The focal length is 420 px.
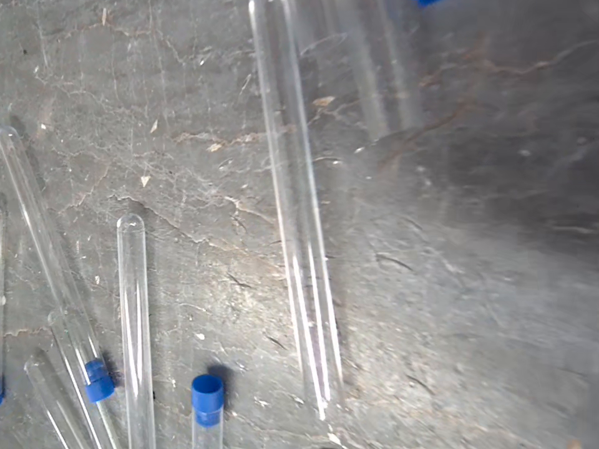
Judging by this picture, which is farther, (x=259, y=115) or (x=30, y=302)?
(x=30, y=302)

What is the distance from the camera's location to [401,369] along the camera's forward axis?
0.554ft

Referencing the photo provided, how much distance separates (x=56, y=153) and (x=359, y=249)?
17.0 centimetres

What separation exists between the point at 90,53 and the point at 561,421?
231 millimetres

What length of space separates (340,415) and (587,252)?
98mm

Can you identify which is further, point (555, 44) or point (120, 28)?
point (120, 28)

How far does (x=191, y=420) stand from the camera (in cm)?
21.2

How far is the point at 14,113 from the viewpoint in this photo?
0.722 feet

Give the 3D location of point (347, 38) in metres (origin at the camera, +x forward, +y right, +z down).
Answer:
(0.155, 0.014, -0.058)

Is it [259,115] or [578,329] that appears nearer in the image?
[578,329]

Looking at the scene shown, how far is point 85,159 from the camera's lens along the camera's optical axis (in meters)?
0.206

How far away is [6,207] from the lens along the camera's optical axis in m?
0.239

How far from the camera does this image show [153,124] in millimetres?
187

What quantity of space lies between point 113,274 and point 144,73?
0.100 m

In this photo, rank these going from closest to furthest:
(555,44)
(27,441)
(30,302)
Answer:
(555,44), (30,302), (27,441)

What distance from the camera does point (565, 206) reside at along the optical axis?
145 millimetres

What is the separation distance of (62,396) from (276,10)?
252 mm

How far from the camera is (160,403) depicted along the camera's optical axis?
219mm

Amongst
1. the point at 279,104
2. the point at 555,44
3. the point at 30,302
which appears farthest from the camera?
the point at 30,302

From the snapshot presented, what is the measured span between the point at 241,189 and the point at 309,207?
30 millimetres

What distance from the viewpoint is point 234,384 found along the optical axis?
19.7cm

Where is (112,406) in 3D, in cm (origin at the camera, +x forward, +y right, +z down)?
(23.5, -11.6, 10.6)

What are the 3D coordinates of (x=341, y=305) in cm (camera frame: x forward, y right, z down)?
(17.2, 1.4, 3.0)
